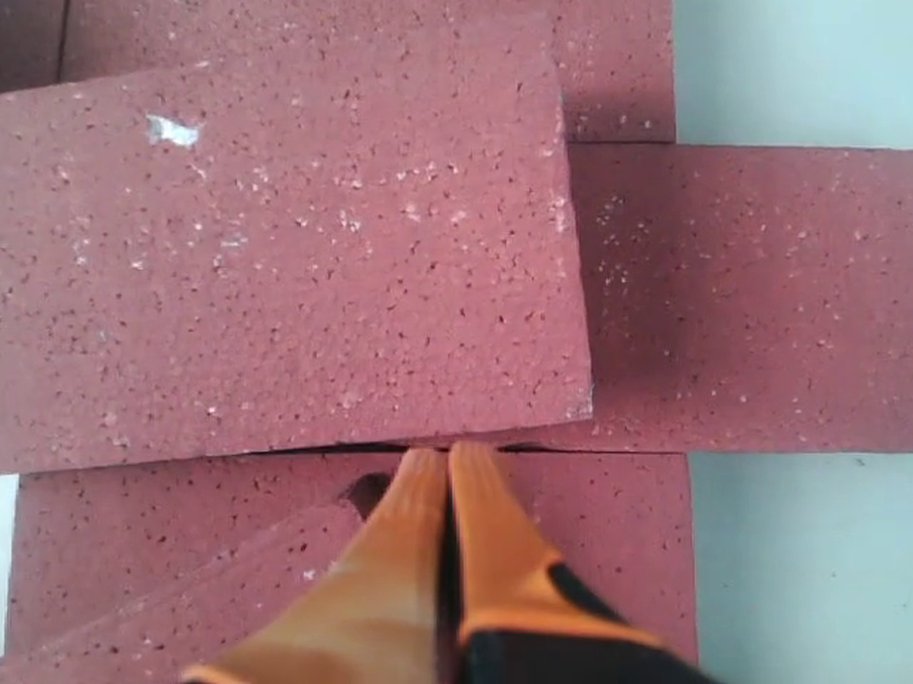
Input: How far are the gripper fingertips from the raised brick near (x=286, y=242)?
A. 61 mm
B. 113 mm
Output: B
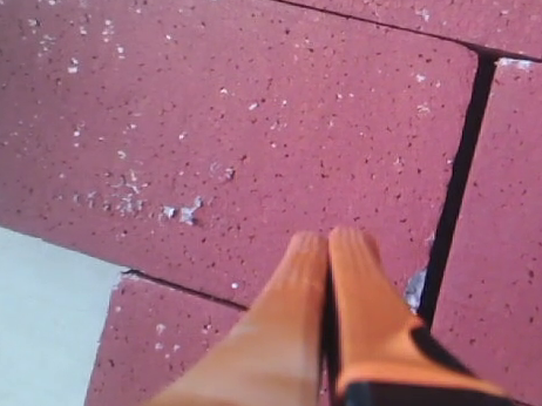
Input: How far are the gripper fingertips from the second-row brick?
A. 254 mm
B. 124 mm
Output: B
